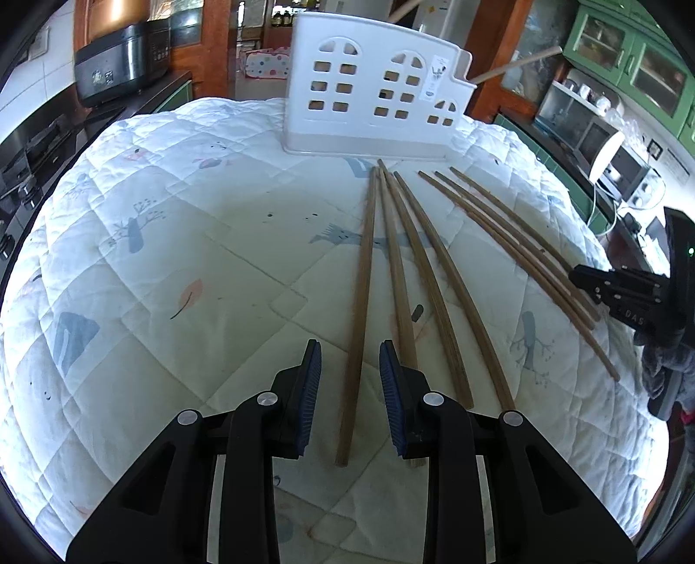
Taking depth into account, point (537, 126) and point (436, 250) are 138 cm apart.
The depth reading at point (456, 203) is 24 cm.
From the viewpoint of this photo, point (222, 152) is 22 cm away.
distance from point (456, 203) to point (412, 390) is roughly 21 cm
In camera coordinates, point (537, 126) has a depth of 94 cm.
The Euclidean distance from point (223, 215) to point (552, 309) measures 28 cm.
